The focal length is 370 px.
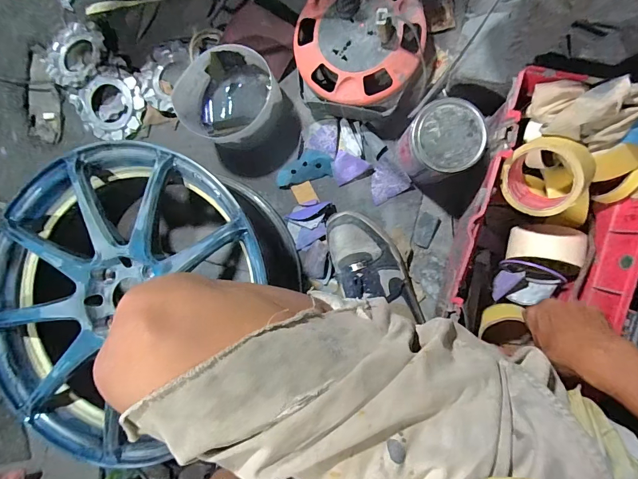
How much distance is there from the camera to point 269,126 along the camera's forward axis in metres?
0.62

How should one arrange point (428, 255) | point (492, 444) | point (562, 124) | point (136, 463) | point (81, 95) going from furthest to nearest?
point (81, 95), point (428, 255), point (136, 463), point (562, 124), point (492, 444)

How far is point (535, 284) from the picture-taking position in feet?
1.90

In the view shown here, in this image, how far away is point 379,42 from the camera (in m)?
0.56

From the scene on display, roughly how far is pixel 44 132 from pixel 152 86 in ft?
0.88

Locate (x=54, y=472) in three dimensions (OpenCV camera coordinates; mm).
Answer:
(-561, 494, 782)

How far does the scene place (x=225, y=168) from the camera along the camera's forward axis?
27.45 inches

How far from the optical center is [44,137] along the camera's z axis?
768mm

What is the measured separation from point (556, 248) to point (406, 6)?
417mm

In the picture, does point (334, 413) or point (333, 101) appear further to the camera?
point (333, 101)

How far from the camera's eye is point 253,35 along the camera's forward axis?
0.63 m

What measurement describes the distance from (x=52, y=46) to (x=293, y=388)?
2.824 feet

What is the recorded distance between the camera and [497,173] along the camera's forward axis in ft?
1.55

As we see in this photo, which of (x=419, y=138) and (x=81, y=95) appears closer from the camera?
(x=419, y=138)

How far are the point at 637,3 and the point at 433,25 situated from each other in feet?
1.00

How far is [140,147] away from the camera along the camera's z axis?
1.649ft

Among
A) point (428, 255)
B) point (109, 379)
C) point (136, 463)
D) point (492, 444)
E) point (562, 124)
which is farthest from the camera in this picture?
point (428, 255)

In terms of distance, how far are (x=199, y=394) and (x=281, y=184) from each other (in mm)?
479

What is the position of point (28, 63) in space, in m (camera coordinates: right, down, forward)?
(-0.608, -0.369, 0.772)

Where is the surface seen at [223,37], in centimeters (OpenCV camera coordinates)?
(-17.2, -36.3, 66.3)

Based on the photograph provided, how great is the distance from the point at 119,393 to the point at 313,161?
485 millimetres

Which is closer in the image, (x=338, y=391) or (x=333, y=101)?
(x=338, y=391)

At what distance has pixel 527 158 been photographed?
0.52 meters
